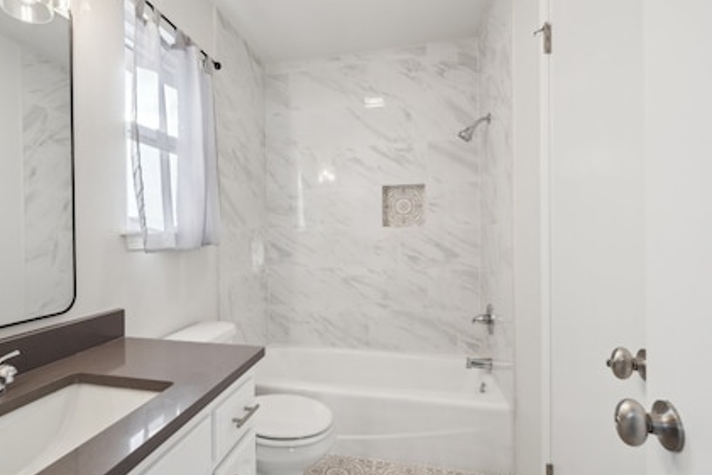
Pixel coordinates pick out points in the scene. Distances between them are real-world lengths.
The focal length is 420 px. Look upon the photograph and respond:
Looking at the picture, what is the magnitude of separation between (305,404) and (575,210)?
4.61ft

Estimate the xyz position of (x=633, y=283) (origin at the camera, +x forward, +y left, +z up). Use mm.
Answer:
(1041, -605, -99)

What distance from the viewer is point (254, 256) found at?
2921 mm

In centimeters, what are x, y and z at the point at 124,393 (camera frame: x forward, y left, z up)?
(101, 60, -40)

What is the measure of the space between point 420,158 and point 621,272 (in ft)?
6.79

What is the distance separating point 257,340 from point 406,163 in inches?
65.3

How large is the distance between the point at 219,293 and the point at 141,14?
144 centimetres

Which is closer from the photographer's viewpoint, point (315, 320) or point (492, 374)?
point (492, 374)

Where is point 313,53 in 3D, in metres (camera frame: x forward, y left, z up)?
(3.02, 0.34, 1.36)

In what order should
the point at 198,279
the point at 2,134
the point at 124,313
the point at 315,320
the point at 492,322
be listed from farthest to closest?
1. the point at 315,320
2. the point at 492,322
3. the point at 198,279
4. the point at 124,313
5. the point at 2,134

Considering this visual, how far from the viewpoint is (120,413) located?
3.24 feet

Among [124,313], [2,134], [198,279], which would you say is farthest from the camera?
[198,279]

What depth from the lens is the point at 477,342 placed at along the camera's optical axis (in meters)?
3.01

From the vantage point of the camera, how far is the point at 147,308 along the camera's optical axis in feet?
5.40

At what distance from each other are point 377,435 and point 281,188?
1811 millimetres

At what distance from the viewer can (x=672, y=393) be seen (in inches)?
24.3

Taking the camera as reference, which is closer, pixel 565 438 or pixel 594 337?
pixel 594 337

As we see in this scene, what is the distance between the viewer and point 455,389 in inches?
112

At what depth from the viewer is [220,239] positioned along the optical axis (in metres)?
2.36

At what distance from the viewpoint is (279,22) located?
99.6 inches

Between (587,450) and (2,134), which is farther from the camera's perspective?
(587,450)

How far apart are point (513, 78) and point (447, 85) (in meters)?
1.06

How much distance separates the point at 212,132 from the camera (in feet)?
6.72
